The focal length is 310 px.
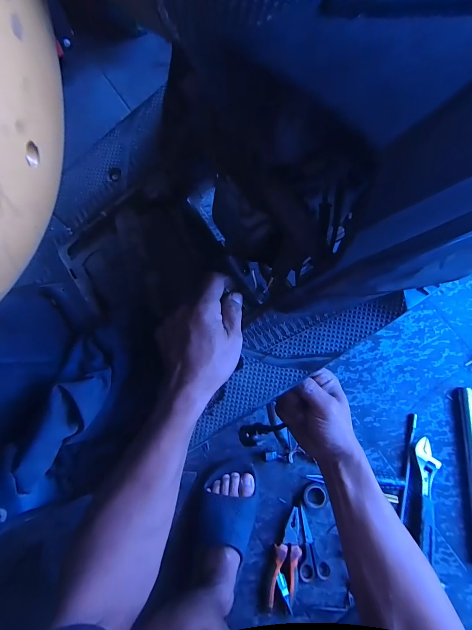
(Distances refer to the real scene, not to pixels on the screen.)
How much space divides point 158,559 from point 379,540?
0.767ft

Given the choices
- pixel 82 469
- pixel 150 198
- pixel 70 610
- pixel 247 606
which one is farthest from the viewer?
pixel 247 606

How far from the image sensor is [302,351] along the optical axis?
34.9cm

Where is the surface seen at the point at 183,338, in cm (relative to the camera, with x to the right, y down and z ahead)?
(-5.2, 2.4, 31.0)

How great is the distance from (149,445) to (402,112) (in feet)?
1.032

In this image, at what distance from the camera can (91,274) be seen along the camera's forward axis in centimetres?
41.5

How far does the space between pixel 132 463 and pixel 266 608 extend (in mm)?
498

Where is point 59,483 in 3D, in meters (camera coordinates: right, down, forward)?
(-0.200, 0.190, 0.354)

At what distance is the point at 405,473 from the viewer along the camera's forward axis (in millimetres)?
622

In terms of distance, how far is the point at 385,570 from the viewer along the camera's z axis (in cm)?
32.7

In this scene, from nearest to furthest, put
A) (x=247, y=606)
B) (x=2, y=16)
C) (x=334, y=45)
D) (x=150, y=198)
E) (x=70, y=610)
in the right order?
(x=2, y=16) → (x=334, y=45) → (x=70, y=610) → (x=150, y=198) → (x=247, y=606)

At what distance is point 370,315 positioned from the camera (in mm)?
345

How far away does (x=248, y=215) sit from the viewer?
1.073 ft

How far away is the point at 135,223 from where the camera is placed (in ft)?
1.359

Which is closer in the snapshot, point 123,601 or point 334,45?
point 334,45

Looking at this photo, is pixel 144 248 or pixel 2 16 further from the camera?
pixel 144 248

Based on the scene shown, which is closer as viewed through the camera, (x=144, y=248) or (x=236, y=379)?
(x=236, y=379)

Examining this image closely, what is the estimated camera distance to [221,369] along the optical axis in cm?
31.3

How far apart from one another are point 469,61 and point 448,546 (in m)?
0.784

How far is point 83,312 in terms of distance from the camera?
0.398 m

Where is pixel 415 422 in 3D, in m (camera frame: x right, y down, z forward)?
(0.369, 0.220, 0.641)

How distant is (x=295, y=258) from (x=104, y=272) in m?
0.257

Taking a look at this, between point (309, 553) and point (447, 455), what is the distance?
337mm
